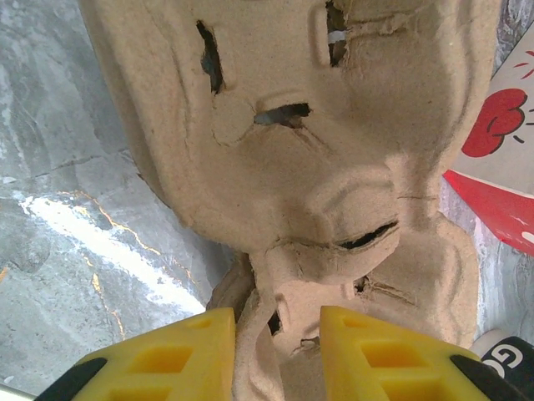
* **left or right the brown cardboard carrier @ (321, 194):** right
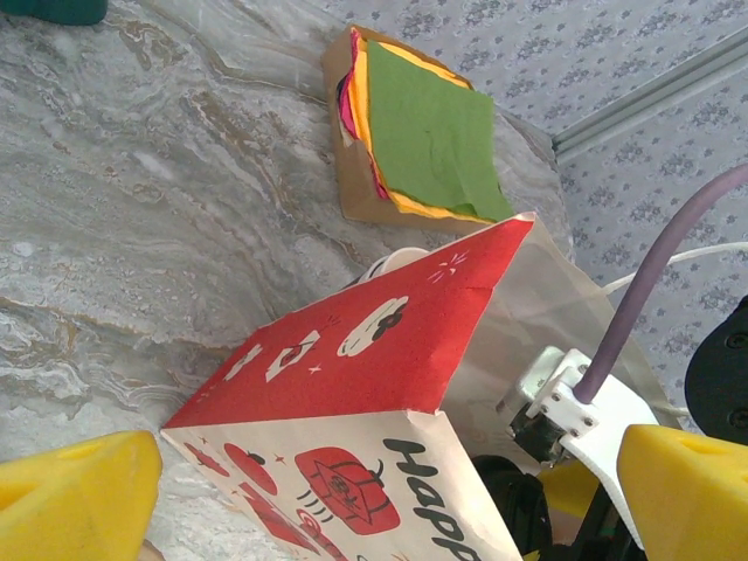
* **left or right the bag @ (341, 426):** left
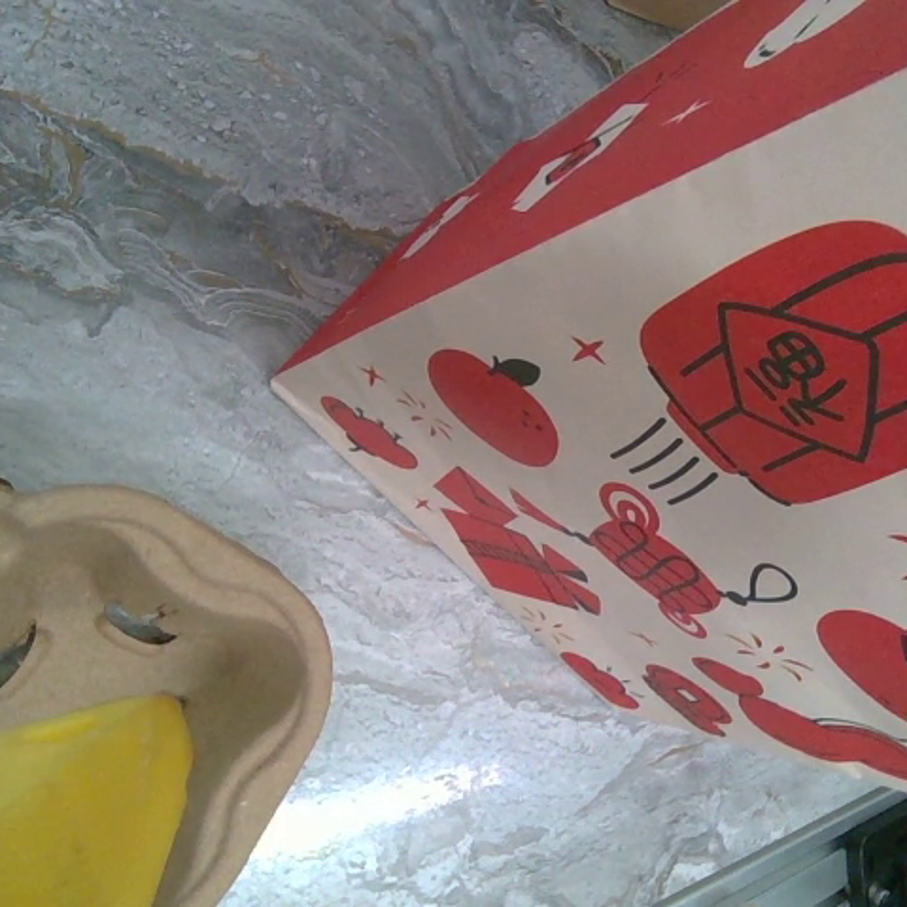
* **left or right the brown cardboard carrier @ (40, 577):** left
